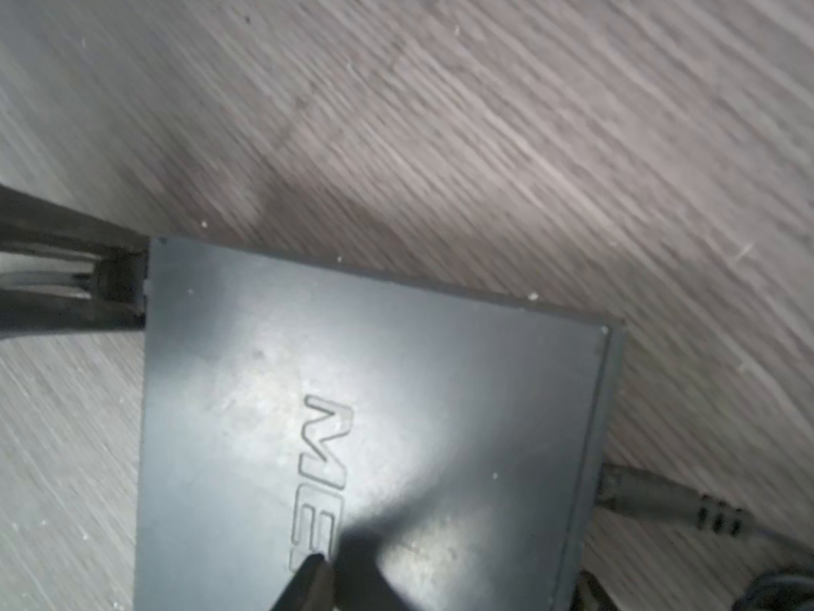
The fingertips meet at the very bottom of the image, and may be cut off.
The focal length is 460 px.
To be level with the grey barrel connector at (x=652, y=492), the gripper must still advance 0.006 metres.
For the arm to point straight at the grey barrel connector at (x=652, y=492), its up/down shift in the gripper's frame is 0.020 metres up.
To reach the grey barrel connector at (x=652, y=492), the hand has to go right.
